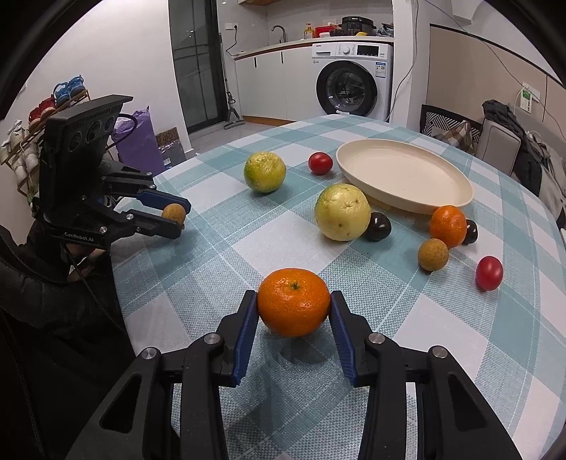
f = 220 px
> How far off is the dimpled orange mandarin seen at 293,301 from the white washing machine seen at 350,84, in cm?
roughly 198.7 centimetres
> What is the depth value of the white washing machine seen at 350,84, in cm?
roughly 143.5 centimetres
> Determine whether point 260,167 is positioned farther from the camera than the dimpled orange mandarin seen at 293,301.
yes
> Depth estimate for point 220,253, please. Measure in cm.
roughly 18.3 centimetres
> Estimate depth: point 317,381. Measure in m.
roughly 0.108 metres
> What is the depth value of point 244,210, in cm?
roughly 22.9 centimetres
